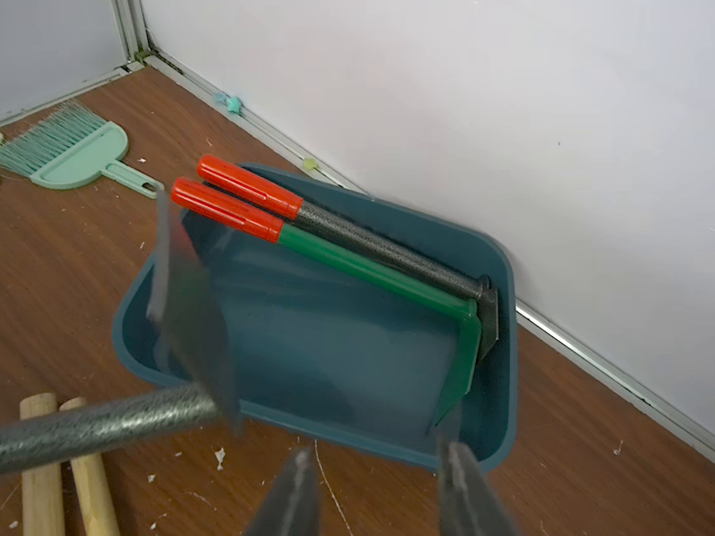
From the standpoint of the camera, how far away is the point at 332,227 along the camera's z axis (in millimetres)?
467

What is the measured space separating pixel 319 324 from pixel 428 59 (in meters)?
0.286

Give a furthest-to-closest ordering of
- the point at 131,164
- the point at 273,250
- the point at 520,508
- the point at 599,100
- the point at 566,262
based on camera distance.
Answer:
the point at 131,164 > the point at 273,250 > the point at 566,262 > the point at 520,508 > the point at 599,100

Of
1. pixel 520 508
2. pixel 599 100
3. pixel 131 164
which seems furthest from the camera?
pixel 131 164

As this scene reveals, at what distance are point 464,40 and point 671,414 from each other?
43.8cm

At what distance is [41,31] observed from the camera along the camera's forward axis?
1.876 ft

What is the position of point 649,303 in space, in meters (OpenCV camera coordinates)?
(0.296, 0.032, 0.433)

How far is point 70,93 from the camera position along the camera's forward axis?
64.4 cm

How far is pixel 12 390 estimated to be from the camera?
0.406 m

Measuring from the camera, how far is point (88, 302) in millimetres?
463

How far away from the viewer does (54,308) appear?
455 millimetres

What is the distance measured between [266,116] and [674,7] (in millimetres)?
501

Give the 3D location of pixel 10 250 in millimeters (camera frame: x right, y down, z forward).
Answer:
(-383, -20, 484)

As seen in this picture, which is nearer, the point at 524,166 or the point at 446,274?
the point at 524,166

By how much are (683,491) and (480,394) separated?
218 millimetres

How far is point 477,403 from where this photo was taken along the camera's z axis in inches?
17.17

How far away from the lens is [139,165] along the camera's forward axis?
0.581 metres

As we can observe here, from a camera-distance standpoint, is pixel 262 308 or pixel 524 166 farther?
pixel 262 308

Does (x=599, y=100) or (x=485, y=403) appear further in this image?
(x=485, y=403)

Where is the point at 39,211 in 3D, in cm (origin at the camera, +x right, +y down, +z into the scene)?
(-37.9, -6.4, 51.8)

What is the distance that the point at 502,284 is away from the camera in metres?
0.464

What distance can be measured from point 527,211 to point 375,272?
0.174 metres

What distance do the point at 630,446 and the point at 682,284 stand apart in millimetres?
169
